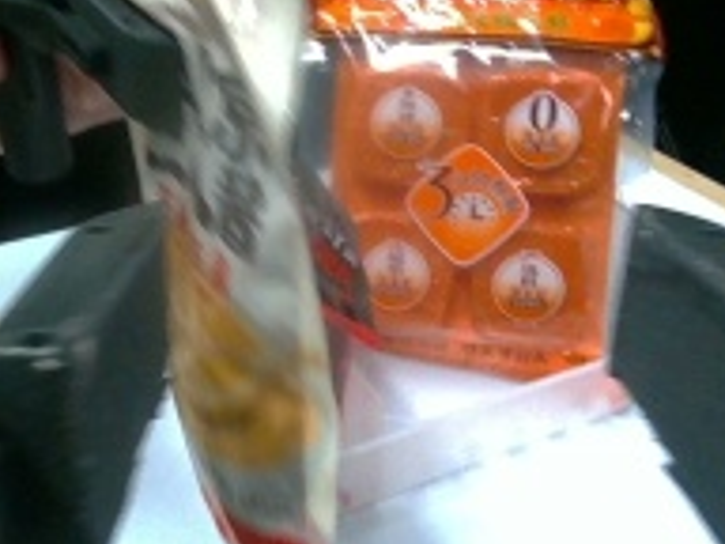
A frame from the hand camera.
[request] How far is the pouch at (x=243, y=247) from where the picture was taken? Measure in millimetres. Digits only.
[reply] 162
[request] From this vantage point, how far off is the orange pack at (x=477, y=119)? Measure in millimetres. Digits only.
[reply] 417
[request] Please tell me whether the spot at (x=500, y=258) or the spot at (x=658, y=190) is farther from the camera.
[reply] spot at (x=658, y=190)
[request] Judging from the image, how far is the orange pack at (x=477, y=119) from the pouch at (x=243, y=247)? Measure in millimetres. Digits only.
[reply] 277
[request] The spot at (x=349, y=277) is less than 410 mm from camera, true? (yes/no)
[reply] yes
